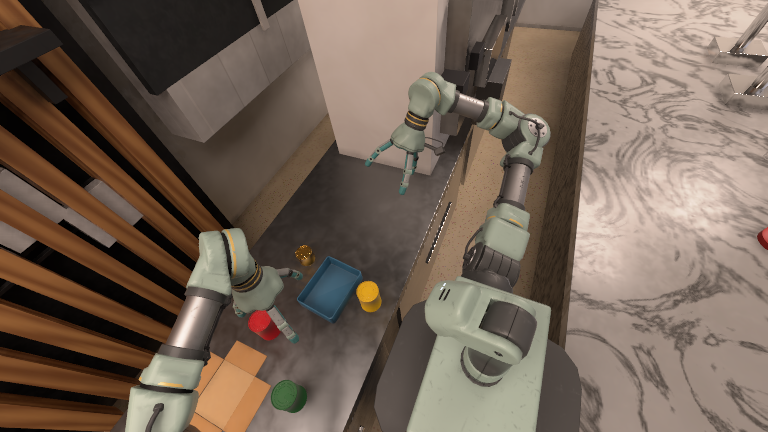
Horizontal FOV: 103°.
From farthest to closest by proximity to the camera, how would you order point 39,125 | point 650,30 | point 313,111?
point 313,111, point 650,30, point 39,125

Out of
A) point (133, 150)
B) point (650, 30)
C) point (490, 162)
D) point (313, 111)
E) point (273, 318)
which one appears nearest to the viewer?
point (273, 318)

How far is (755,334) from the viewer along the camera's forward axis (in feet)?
2.848

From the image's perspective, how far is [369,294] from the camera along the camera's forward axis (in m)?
0.920

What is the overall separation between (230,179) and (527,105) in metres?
2.831

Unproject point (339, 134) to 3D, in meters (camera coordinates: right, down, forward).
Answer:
(-0.195, -0.358, 1.342)

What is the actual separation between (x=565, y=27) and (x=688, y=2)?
6.608 feet

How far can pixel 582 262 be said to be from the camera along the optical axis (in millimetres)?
1044

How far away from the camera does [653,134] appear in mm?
1376

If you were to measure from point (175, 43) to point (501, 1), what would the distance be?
143.4 centimetres

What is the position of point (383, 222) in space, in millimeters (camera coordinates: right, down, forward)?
(-2, 25, 1184)

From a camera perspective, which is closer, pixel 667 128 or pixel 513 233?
pixel 513 233

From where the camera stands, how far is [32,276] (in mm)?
1020

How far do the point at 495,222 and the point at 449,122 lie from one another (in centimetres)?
64.1

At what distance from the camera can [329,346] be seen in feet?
3.037

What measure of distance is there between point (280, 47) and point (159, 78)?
0.797 metres

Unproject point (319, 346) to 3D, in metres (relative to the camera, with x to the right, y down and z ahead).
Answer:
(-0.196, 0.396, 0.928)

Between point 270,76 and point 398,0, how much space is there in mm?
1310

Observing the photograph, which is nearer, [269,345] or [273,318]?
[273,318]

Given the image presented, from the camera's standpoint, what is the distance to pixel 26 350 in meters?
1.187

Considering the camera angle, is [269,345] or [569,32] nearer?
[269,345]

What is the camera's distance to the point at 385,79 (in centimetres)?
103.5

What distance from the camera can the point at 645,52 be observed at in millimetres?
1778
